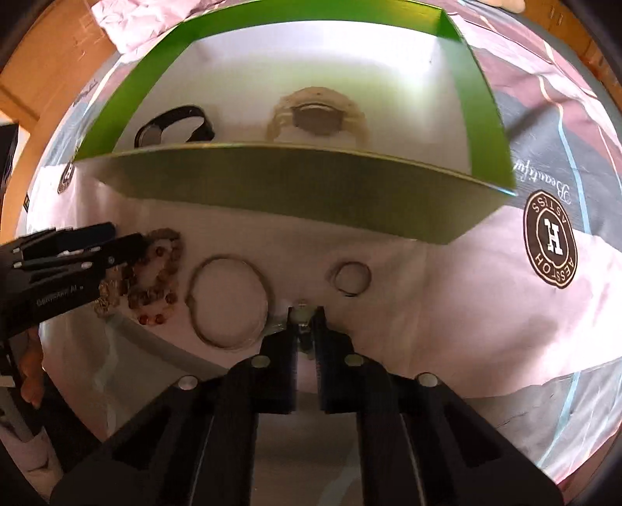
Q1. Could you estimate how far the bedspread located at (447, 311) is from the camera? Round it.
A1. 12 centimeters

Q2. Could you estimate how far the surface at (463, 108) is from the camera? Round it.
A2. 10 centimeters

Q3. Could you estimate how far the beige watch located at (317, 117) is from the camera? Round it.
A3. 13 centimeters

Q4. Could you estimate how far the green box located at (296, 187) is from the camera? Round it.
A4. 10 centimeters

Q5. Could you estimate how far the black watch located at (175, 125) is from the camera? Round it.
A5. 19 centimeters

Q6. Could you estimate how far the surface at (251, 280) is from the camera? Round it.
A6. 14 centimeters

